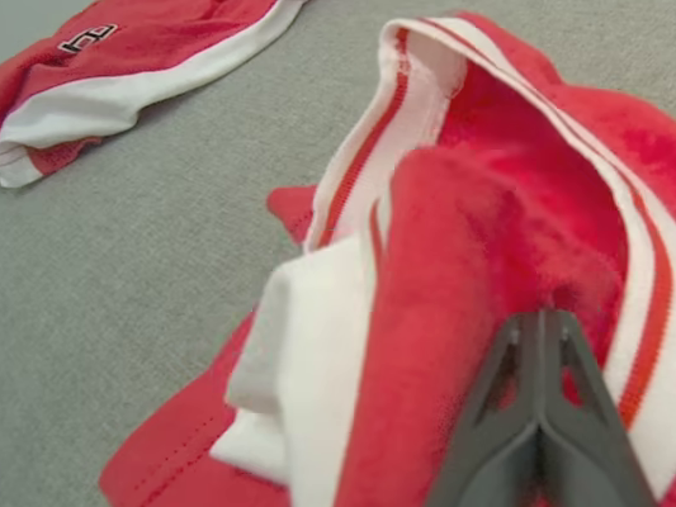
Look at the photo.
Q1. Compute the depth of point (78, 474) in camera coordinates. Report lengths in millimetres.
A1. 212 millimetres

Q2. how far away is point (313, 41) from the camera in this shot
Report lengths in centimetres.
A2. 33.4 centimetres

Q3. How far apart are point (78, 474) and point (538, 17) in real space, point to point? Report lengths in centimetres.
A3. 23.5 centimetres

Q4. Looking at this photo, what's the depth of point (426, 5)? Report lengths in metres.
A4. 0.308 metres

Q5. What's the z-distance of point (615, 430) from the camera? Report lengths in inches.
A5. 2.8 inches

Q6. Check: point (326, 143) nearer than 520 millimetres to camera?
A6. yes

